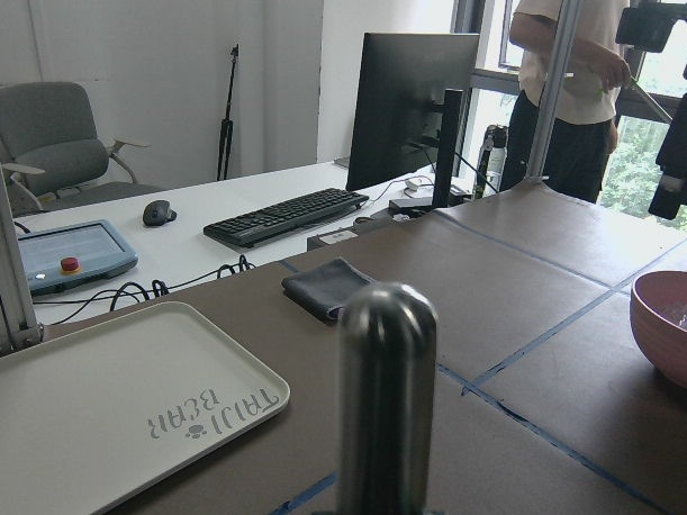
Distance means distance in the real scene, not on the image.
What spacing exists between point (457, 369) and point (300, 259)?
35.4 centimetres

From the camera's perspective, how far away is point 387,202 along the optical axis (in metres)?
1.450

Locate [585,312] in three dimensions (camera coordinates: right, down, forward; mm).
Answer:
(367, 83, 794)

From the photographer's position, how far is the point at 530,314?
77.7cm

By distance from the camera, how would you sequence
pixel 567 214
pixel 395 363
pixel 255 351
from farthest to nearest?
1. pixel 567 214
2. pixel 255 351
3. pixel 395 363

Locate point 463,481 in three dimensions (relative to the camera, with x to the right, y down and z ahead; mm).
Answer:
(114, 212, 492)

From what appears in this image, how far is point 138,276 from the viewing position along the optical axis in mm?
1003

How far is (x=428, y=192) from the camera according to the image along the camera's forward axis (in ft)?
5.011

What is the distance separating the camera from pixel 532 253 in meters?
0.975

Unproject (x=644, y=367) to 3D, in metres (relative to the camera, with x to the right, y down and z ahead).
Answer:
(0.390, 0.142, 0.675)

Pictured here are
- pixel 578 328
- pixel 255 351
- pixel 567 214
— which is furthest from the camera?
pixel 567 214

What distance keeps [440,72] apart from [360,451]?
122.7 centimetres

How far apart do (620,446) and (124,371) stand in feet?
1.802

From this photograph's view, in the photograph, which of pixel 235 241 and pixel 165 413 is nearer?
pixel 165 413

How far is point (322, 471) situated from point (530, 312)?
43.5cm

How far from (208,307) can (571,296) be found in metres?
0.563

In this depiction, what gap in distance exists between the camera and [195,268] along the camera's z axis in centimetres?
104.6

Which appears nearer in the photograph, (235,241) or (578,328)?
(578,328)

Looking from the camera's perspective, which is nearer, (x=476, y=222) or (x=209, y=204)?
(x=476, y=222)

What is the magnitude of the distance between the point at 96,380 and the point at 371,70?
0.747 m

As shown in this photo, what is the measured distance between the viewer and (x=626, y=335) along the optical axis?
0.742 meters

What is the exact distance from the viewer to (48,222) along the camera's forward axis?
119.5cm

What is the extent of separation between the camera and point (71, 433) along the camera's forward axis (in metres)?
0.512
